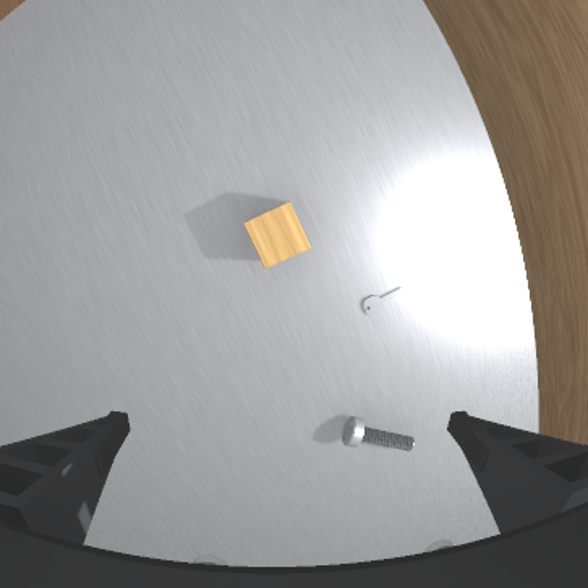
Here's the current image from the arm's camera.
the bolt at pixel column 358, row 433 distance from lens: 39.8 centimeters
depth to the key at pixel column 379, row 302: 39.2 centimeters
camera depth of point column 362, row 151: 35.5 centimeters
point column 391, row 203 camera distance: 37.0 centimeters
3D distance between point column 504, row 222 and the key at pixel column 379, row 302: 18.8 centimeters
